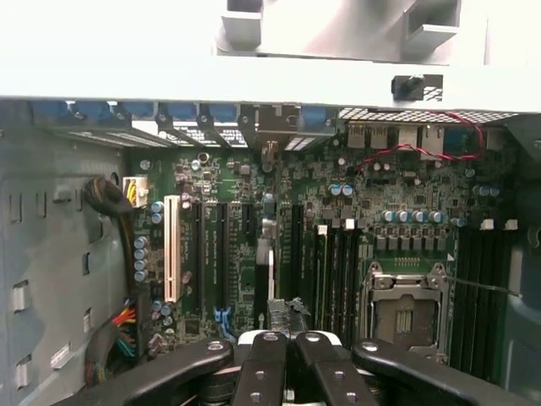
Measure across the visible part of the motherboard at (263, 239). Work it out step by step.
Actual size: about 27.2 cm
Edge pixels: (136, 237), (458, 243)
Size in the image = sqrt((458 - 136)^2 + (243 - 237)^2) = 322 px
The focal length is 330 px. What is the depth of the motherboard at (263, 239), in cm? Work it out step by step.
Distance = focal length * actual size / size in the image = 330 * 27.2 / 322 = 27.9 cm
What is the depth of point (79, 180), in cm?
20.7
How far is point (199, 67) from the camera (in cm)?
12.1
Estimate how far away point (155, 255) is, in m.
0.278
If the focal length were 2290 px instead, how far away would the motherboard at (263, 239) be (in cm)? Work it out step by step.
Distance = focal length * actual size / size in the image = 2290 * 27.2 / 322 = 193.4 cm
